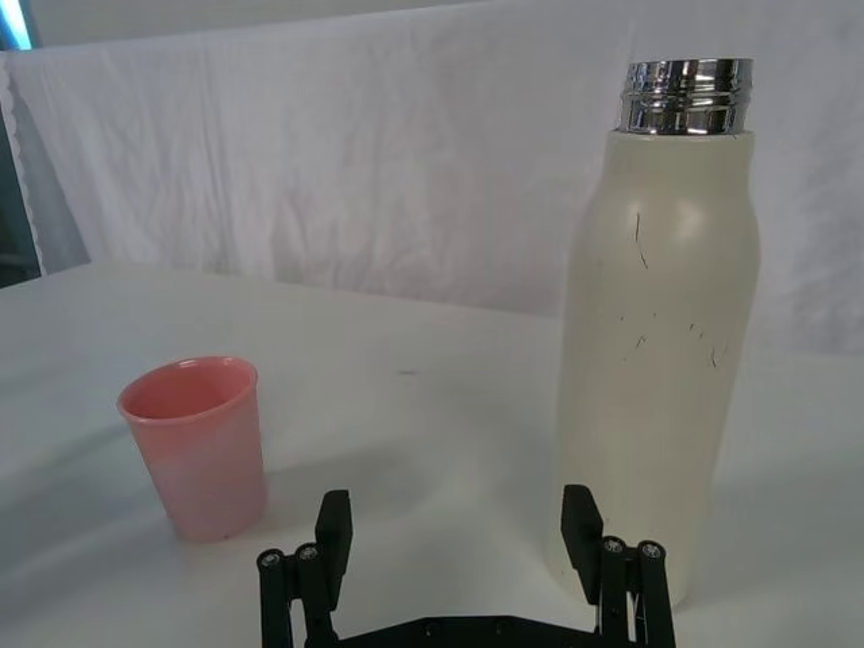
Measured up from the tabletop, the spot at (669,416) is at 4.3 inches.
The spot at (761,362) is 0.0 inches above the tabletop.
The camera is 8.7 inches above the tabletop.
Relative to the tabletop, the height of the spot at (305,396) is 0.0 inches.
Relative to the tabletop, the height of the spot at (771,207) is 4.5 inches.
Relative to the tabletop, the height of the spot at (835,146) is 6.6 inches.
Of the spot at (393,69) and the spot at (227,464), the spot at (227,464) is lower.
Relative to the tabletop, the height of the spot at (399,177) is 5.1 inches.
